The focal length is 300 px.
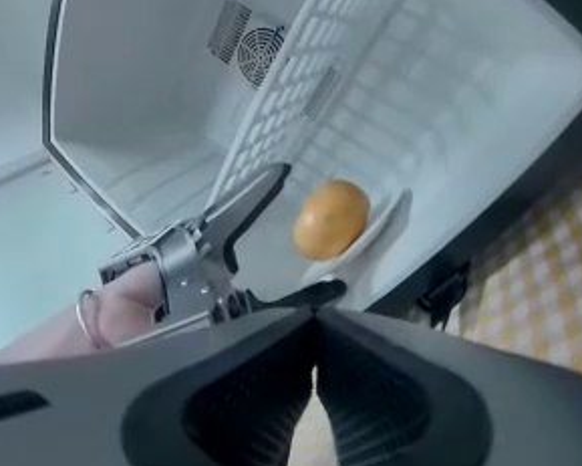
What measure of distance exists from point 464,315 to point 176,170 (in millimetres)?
378

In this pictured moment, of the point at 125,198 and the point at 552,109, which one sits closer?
the point at 552,109

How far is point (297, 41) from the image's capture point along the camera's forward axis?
7.56 inches

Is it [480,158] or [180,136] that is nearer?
[480,158]

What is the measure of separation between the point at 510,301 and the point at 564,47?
0.525 ft

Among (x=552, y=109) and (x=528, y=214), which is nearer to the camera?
(x=552, y=109)

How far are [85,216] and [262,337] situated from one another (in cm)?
180.4

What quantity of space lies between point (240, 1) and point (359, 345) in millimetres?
429

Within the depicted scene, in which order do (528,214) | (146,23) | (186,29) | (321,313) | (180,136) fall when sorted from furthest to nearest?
(180,136), (186,29), (146,23), (528,214), (321,313)

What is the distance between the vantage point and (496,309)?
0.183 meters

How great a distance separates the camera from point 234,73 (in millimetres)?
396

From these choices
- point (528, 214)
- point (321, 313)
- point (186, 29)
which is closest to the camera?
point (321, 313)

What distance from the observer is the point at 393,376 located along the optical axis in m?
0.073

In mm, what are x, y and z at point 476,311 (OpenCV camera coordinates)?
(132, 63, 203)

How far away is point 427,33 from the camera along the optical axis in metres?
0.273

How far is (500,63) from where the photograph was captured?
9.42 inches

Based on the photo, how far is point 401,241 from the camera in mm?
254

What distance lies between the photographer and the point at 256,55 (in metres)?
0.360

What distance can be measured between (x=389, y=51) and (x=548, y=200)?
246 mm

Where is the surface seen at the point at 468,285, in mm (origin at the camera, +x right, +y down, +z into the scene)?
(141, 48, 228)

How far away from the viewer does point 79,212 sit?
1510mm

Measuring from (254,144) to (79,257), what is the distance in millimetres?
1511

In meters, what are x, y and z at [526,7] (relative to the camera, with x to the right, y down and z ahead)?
(0.123, -0.110, 0.101)
